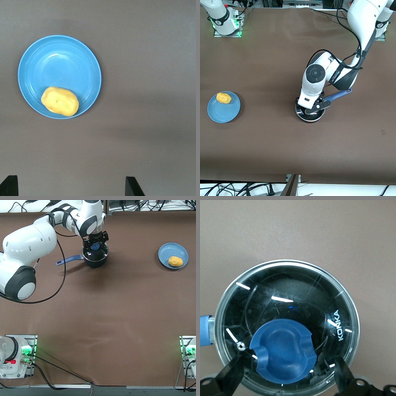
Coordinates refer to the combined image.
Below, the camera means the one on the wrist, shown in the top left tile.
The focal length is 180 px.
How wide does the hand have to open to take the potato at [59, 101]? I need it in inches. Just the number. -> 2.3
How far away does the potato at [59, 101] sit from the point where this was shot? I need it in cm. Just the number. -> 41.9
